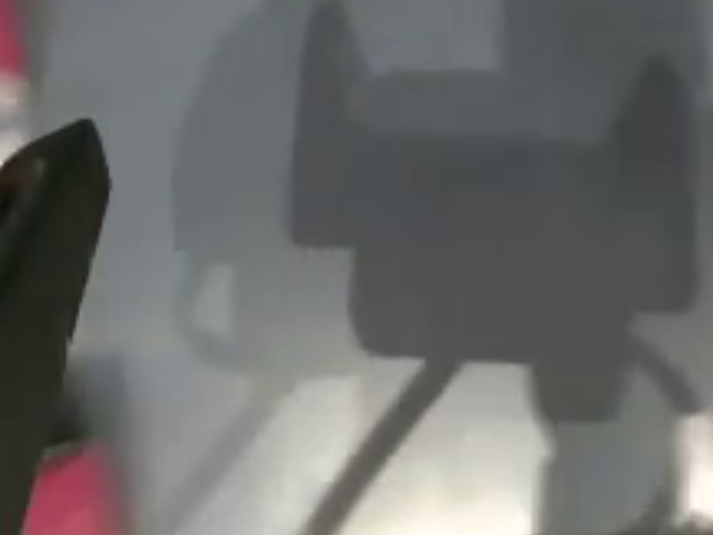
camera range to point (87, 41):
23.5 cm.
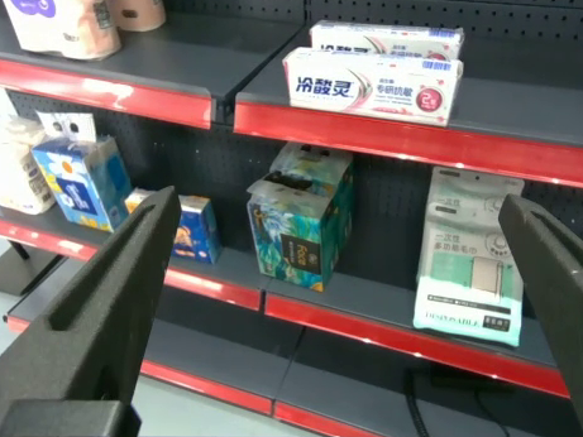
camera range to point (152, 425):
104.0 cm.
